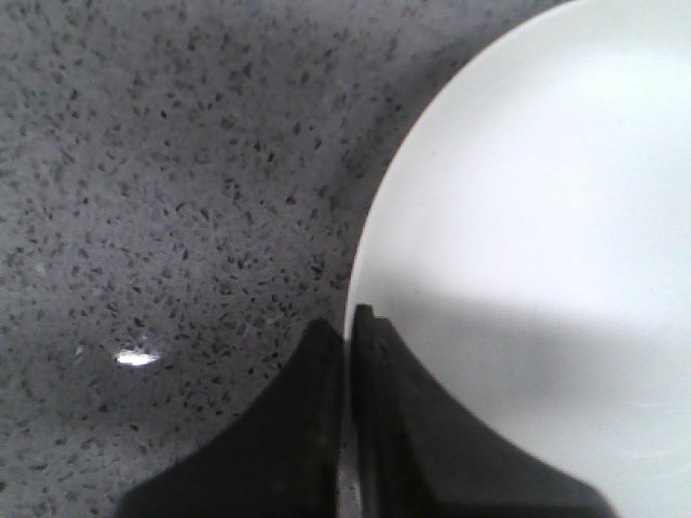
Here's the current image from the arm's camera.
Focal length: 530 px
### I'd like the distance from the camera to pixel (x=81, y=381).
5.6 in

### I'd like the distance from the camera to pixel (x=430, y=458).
2.6 in

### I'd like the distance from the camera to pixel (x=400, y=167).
5.8 in

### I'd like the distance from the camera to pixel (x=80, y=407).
5.6 in

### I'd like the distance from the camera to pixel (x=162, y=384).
5.6 in

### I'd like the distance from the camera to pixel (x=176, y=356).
5.7 in

